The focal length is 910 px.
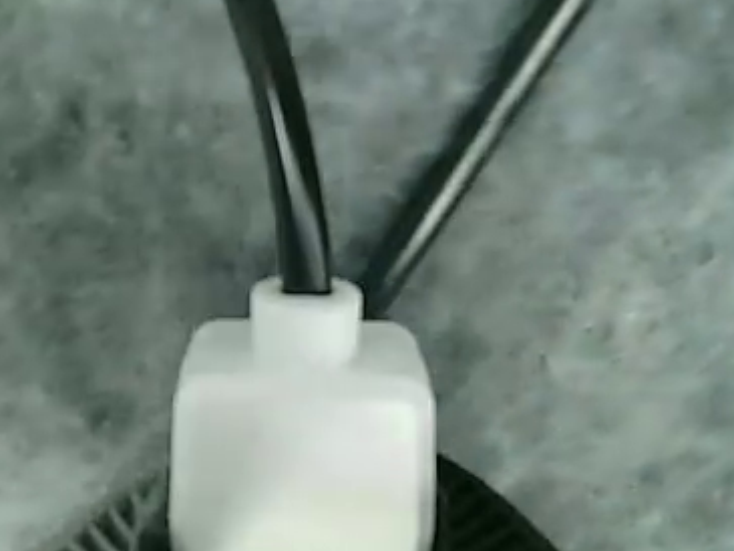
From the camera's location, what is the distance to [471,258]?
120mm

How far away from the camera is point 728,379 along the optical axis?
0.135 metres

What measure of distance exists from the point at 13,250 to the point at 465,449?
6.8 centimetres

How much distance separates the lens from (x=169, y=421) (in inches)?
4.77

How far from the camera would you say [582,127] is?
116 mm

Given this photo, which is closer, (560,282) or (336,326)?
(336,326)

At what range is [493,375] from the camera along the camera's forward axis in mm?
127

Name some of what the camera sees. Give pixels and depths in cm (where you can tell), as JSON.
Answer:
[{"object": "thick black cable", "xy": [274, 103]}, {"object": "thin loose black wire", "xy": [503, 87]}, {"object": "white rectangular plastic socket block", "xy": [302, 427], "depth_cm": 10.1}]

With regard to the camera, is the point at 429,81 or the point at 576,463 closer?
the point at 429,81

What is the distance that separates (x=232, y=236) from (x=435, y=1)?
36 mm

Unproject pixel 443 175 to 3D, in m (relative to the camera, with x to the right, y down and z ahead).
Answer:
(0.009, -0.012, 0.114)

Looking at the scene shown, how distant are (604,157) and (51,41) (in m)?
0.068

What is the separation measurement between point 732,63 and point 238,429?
0.245 ft

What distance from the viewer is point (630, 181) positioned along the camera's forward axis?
12.0 centimetres

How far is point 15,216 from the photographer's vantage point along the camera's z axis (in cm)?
10.7

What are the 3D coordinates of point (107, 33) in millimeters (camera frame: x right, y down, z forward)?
(-29, -27, 101)

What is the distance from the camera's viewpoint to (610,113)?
0.379 ft
